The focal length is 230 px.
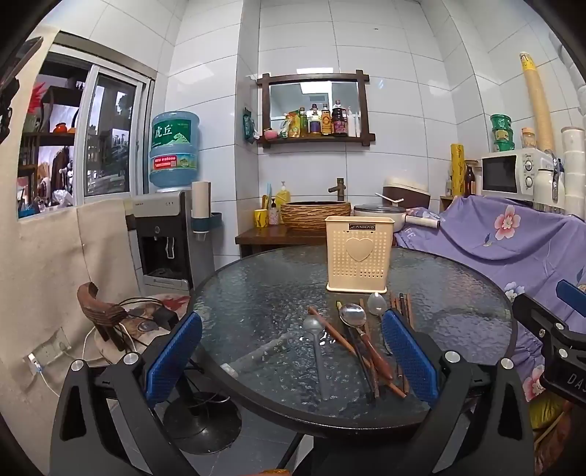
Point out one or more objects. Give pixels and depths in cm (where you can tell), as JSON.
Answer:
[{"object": "wooden-handled metal spoon", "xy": [353, 316], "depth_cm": 33.4}, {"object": "water dispenser", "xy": [165, 234]}, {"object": "translucent spoon", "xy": [312, 326], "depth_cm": 34.2}, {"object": "woven sink basin", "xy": [315, 216], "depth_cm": 106.3}, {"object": "plain metal spoon", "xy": [376, 303], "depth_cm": 37.9}, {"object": "round glass table", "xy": [256, 293]}]

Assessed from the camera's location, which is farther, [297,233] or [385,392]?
[297,233]

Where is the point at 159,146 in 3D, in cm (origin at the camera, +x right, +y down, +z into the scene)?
(-63.4, -47.4, 85.5)

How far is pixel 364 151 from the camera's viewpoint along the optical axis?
52.82 inches

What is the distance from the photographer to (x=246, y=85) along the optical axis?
1.114 metres

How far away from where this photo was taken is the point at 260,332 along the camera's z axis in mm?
341

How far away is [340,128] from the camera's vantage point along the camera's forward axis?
1216 millimetres

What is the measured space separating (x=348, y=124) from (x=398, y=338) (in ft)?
4.705

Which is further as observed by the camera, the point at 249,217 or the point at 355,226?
the point at 249,217

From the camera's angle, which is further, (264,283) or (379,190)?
(379,190)

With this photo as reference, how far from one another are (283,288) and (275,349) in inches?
8.47

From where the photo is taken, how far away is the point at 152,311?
1.827 ft

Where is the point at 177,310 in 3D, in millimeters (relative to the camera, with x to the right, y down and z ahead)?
(-342, 189, 585)

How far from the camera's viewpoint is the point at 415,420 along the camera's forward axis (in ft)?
0.490

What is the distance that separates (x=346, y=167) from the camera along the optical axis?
138.5 centimetres

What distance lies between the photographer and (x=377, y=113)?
1.258 metres

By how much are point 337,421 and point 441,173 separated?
5.441 ft

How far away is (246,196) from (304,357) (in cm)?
112.4
